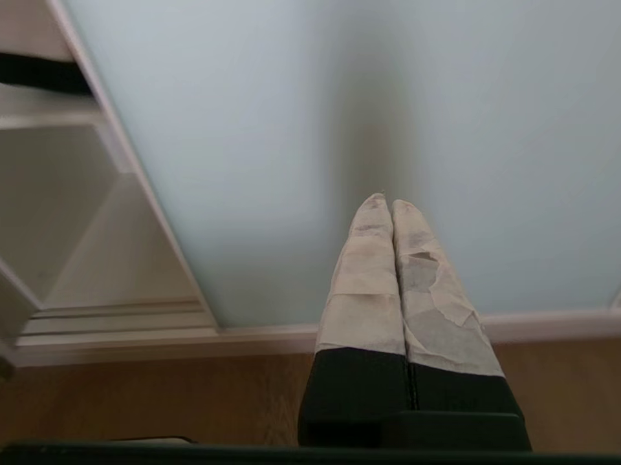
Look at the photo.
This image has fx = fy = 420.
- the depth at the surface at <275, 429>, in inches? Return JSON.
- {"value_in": 32.7}
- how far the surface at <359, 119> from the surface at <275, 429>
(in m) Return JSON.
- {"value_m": 0.625}
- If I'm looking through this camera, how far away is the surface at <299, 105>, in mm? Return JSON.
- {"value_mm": 539}
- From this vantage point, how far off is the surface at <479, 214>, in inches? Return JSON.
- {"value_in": 25.4}
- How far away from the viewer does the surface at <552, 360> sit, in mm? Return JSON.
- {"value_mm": 831}
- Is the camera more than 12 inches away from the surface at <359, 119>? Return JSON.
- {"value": true}
